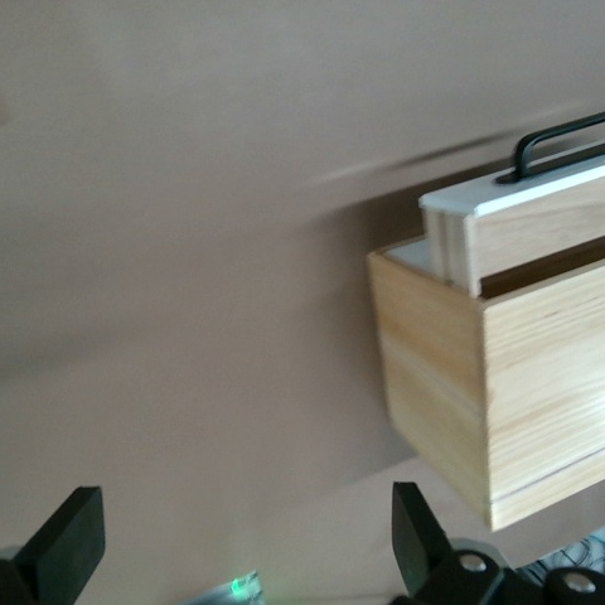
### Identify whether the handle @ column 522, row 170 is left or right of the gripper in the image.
right

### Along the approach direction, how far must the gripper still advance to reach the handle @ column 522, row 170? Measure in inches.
10.5 inches

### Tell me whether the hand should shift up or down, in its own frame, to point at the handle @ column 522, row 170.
up

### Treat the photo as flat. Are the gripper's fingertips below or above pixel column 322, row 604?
above

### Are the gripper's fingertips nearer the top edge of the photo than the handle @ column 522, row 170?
no

